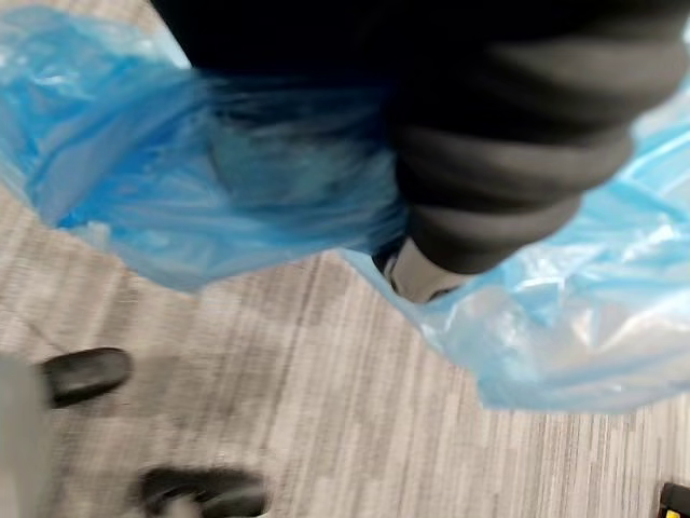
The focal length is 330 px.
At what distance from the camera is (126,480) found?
0.469 metres

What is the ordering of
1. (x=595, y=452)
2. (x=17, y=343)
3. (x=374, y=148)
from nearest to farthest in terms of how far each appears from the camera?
(x=374, y=148)
(x=17, y=343)
(x=595, y=452)

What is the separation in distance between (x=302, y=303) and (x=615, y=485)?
1.240 metres

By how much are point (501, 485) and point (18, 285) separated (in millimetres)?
1063

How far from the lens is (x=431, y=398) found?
0.749m

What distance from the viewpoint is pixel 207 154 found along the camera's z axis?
0.257 ft

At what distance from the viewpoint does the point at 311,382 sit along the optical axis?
2.002ft

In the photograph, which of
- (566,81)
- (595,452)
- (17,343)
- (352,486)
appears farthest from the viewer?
(595,452)

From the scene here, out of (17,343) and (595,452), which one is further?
(595,452)

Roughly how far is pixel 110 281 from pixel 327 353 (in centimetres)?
37.3

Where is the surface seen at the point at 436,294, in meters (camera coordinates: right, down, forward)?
(0.022, 0.007, 0.087)

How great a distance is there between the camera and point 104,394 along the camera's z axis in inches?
18.26

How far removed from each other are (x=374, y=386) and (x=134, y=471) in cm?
42.2

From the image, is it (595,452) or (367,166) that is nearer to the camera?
(367,166)

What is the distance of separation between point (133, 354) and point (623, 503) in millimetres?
1519

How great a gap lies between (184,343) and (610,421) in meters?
1.328

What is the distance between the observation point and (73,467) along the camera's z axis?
0.441m

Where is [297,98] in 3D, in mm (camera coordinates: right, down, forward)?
(-12, -35, 66)

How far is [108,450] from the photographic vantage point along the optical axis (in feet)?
1.515

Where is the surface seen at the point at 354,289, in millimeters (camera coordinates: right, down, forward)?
(-1, 44, 673)

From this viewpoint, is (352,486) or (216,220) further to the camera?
(352,486)

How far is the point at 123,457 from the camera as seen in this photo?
470 millimetres

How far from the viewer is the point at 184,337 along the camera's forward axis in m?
0.516
